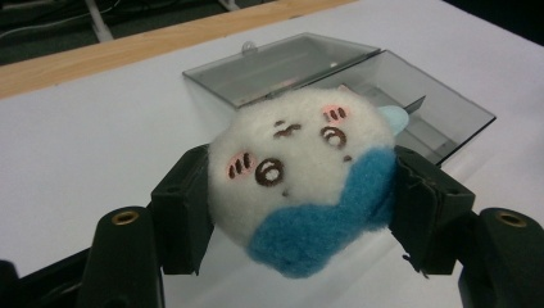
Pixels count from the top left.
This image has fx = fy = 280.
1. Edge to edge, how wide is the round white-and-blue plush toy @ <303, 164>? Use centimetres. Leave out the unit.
5.5
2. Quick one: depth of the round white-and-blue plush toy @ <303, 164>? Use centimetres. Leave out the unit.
6.8
